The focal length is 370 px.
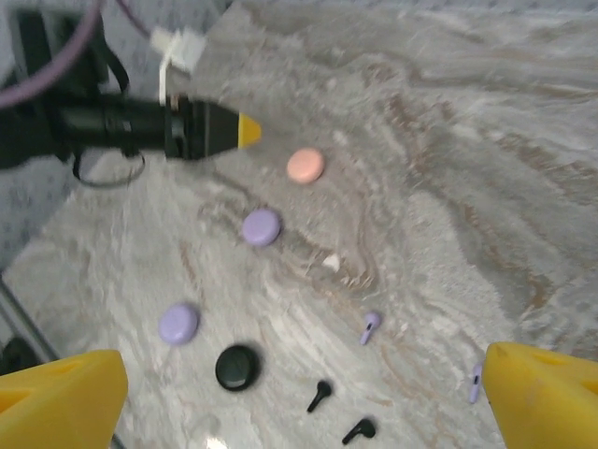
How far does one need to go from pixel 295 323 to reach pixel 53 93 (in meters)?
0.32

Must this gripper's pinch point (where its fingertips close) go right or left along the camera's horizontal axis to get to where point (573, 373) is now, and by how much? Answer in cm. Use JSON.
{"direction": "right", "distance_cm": 5.3}

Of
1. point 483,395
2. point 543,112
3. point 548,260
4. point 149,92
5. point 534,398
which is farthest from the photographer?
point 149,92

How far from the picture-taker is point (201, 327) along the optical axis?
43.6 centimetres

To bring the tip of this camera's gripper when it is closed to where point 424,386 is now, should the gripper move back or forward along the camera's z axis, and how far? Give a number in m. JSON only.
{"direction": "forward", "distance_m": 0.231}

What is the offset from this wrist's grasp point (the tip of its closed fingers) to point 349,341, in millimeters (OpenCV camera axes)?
(48, 83, 272)

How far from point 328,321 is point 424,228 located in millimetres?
142

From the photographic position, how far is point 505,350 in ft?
0.28

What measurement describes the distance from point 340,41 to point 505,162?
1.114 ft

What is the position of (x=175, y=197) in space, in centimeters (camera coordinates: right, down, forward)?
(-19.3, -4.0, 56.0)

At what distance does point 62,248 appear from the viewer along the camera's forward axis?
606 millimetres

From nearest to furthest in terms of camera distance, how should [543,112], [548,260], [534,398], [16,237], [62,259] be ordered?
1. [534,398]
2. [548,260]
3. [543,112]
4. [62,259]
5. [16,237]

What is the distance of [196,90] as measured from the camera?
67.3 cm

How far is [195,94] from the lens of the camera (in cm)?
66.7

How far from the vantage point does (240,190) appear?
51.5 cm

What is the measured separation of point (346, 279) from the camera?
1.306 feet

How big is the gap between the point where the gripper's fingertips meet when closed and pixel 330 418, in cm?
28.8

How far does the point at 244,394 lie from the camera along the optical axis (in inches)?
14.98

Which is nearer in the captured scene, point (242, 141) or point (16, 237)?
point (242, 141)

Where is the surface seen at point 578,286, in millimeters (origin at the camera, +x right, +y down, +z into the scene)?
(243, 55, 315)

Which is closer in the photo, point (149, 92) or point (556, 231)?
point (556, 231)

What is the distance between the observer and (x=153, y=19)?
0.73 m

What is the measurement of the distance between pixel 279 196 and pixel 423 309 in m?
0.23

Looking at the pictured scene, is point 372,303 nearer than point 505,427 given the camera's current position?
No

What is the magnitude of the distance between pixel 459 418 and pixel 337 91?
435mm

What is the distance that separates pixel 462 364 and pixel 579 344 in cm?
9.2

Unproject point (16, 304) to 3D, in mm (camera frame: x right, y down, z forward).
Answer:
(-460, 130, 584)
